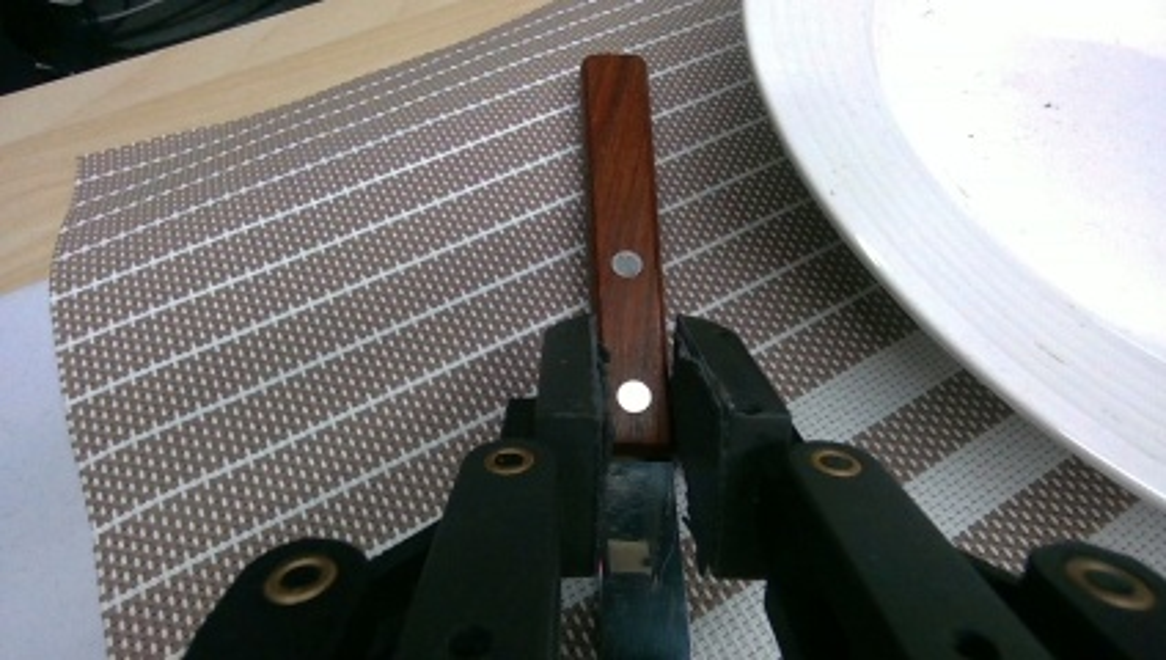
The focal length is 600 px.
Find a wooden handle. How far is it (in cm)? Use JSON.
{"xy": [617, 108], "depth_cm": 12.1}
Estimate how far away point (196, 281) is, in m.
0.12
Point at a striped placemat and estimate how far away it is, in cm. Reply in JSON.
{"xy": [317, 265], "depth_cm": 12.4}
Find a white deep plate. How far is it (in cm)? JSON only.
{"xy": [969, 111], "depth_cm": 13.8}
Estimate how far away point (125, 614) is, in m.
0.10
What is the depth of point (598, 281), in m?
0.10
